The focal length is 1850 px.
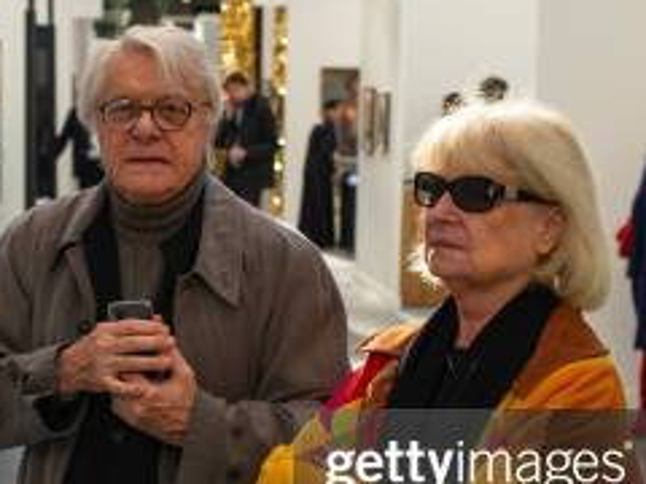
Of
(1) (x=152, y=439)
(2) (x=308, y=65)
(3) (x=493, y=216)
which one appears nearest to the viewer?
(3) (x=493, y=216)

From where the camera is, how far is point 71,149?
984 inches

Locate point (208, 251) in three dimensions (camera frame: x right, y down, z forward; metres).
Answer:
(-0.19, 0.02, 3.14)

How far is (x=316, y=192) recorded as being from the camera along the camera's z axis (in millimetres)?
22261

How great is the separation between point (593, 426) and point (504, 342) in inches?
8.1

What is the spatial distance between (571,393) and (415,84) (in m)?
14.8

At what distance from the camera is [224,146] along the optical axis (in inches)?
804

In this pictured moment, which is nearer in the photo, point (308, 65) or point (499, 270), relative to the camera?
point (499, 270)

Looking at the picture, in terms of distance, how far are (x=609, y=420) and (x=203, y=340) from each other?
0.89 metres

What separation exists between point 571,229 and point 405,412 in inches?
13.7

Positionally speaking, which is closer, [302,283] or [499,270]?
[499,270]

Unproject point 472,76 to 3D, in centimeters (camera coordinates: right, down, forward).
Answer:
(135, -151, 1710)

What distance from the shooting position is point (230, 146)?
20.2 m

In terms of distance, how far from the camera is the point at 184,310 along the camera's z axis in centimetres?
314

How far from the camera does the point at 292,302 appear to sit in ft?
10.5

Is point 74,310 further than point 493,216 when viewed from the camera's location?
Yes

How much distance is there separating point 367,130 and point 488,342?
17088 millimetres

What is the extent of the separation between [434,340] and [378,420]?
0.49 feet

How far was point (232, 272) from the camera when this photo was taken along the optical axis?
3.13 m

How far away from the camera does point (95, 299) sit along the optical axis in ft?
10.3

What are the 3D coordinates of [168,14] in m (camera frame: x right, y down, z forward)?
(-3.94, -5.79, 47.08)

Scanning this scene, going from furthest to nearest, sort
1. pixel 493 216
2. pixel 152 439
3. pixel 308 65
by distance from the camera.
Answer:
pixel 308 65, pixel 152 439, pixel 493 216

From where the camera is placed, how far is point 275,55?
2732 cm
